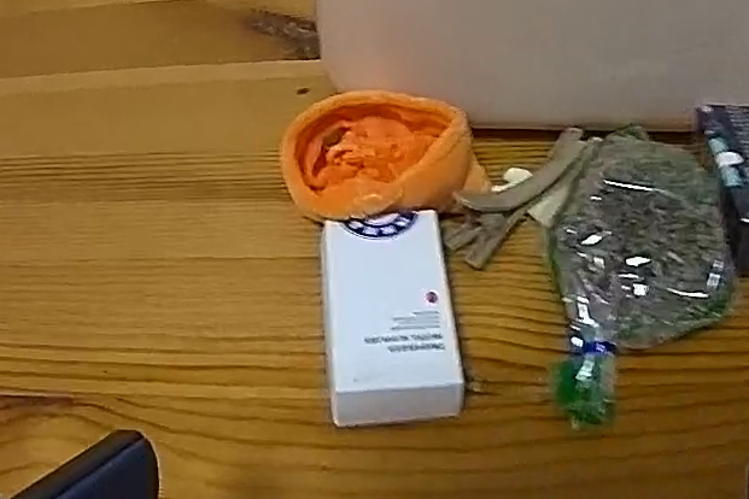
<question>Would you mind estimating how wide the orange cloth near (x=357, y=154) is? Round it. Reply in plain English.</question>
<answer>My estimate is 5 cm.</answer>
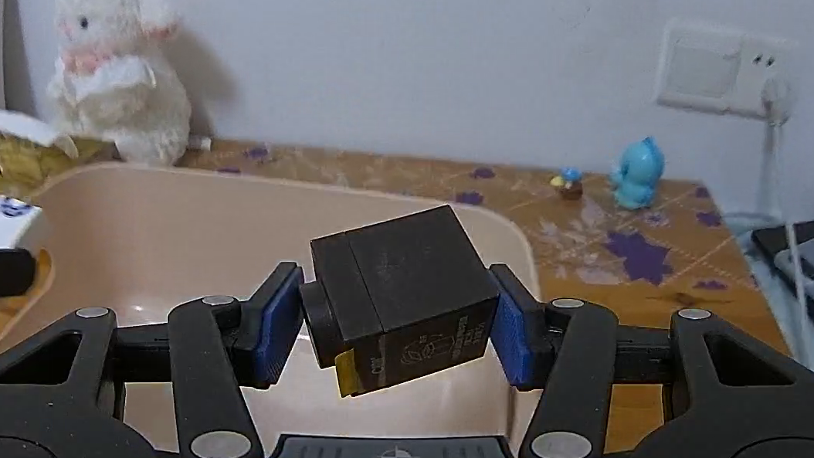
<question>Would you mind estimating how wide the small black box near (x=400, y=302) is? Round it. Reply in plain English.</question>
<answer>My estimate is 4 cm.</answer>
